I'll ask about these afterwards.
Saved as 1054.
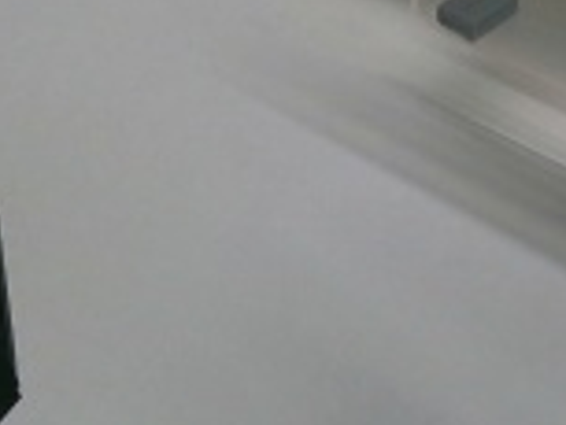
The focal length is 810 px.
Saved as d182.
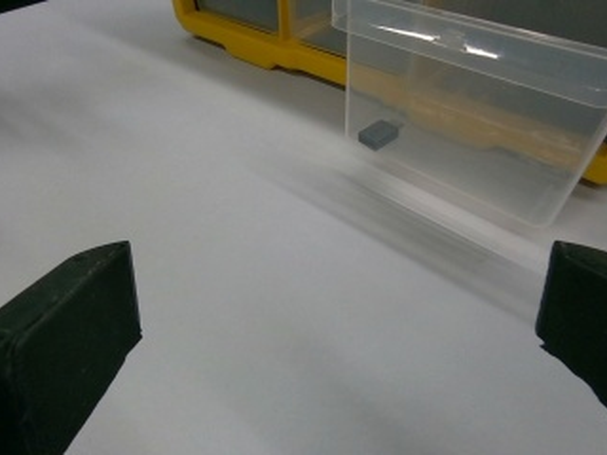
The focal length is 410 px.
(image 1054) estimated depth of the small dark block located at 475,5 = 8.1 inches
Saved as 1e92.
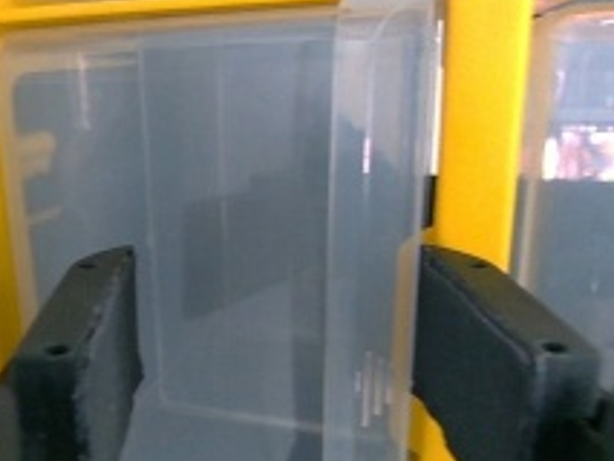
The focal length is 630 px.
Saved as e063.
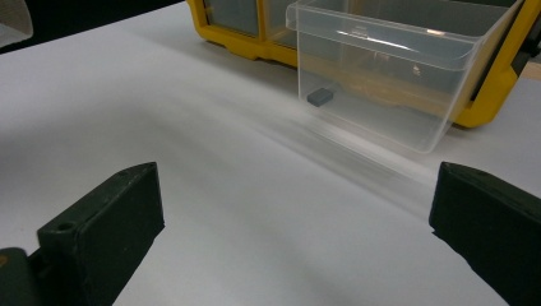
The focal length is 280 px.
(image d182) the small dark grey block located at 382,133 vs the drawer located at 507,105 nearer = The drawer
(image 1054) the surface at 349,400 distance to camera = 7.0 inches
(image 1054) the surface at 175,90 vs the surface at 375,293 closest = The surface at 375,293
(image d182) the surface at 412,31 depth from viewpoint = 6.2 inches
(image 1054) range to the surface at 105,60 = 10.6 inches
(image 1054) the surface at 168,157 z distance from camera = 9.3 inches
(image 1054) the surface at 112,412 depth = 7.2 inches
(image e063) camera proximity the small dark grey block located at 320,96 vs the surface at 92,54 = The small dark grey block located at 320,96
